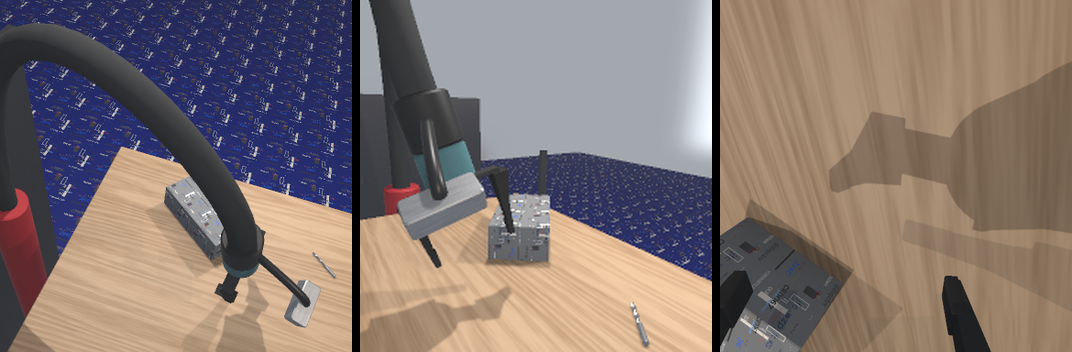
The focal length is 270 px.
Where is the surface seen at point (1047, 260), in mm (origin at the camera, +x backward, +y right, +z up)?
(-160, 88, -49)

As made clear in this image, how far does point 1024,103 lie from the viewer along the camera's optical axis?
132 millimetres

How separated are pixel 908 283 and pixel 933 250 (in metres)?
0.039

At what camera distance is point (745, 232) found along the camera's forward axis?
21.3 centimetres

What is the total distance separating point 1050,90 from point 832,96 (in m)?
0.115

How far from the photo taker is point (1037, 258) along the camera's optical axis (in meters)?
0.162

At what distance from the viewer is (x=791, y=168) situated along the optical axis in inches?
7.49

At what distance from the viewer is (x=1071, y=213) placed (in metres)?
0.146

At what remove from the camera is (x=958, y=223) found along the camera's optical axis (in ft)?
0.552

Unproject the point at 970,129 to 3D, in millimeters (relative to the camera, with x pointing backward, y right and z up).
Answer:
(-144, 39, 25)

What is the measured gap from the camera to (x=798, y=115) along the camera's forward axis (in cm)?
17.1

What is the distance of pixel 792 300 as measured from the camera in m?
0.190

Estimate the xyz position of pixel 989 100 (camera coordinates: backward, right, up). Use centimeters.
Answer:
(-13.6, 4.6, 3.8)

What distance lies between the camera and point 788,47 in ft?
0.511

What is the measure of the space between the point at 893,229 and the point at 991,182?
0.071 m
